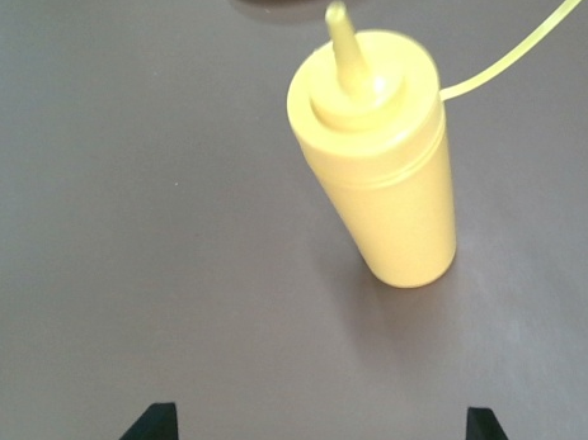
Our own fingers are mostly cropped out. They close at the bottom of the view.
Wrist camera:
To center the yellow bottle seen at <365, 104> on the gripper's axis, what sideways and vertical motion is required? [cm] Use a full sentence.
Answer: The sideways and vertical offset from the gripper's axis to the yellow bottle seen at <365, 104> is 1.3 cm to the right and 10.7 cm up.
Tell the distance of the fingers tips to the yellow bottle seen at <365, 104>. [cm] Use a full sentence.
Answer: The yellow bottle seen at <365, 104> lies roughly 11.1 cm from the fingertips.
